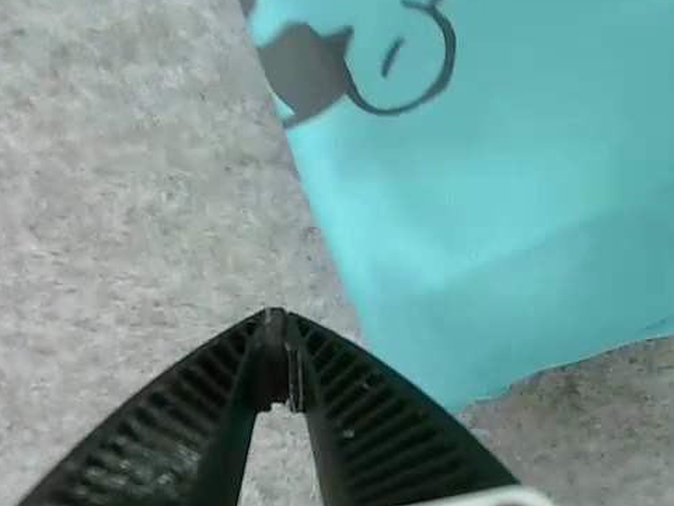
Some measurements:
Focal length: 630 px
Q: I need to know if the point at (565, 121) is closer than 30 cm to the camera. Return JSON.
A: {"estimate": true}
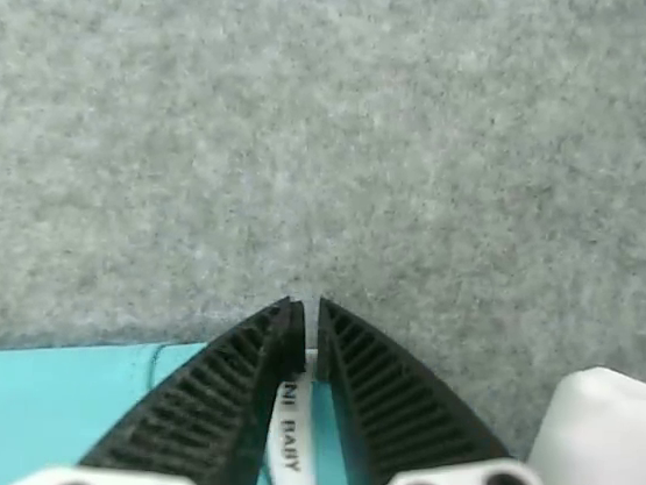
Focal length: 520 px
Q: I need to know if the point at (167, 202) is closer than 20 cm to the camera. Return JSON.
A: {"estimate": true}
